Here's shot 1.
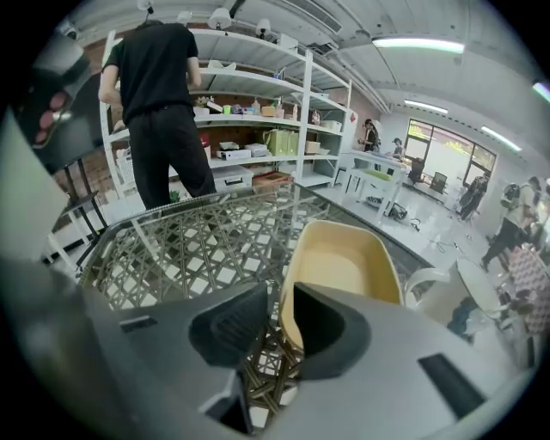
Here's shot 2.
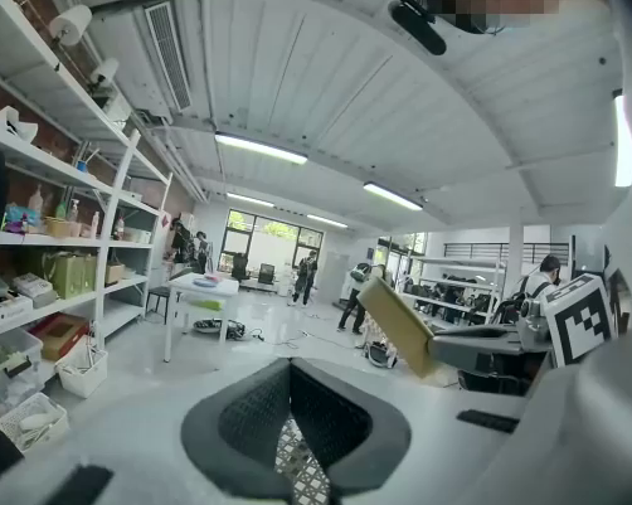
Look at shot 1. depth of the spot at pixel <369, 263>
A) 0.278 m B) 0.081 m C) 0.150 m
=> C)
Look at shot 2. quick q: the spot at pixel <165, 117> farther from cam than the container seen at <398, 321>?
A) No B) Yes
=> B)
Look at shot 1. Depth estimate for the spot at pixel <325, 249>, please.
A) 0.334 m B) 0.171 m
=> B)
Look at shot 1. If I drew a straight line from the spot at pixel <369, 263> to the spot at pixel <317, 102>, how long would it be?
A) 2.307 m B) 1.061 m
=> A)
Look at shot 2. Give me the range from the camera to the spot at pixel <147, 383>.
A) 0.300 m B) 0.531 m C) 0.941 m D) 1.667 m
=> C)
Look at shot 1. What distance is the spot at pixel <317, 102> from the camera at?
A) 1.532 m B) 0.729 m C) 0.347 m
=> A)
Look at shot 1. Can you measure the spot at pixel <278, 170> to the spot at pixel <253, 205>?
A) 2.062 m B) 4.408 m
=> A)
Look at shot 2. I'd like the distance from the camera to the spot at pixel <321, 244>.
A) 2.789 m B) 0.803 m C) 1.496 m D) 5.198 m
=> D)
